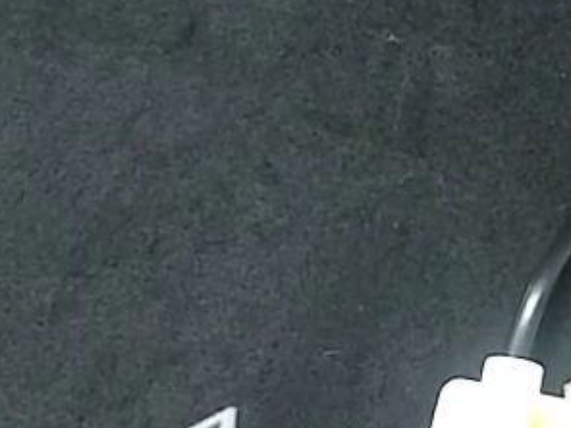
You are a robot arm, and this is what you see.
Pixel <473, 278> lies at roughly 19.5 cm from the camera.
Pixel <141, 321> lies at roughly 19.4 cm from the camera.
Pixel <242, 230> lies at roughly 20.2 cm from the camera.
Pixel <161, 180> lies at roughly 20.8 cm from the camera.
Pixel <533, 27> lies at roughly 22.2 cm from the camera.
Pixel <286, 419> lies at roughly 18.3 cm from the camera.
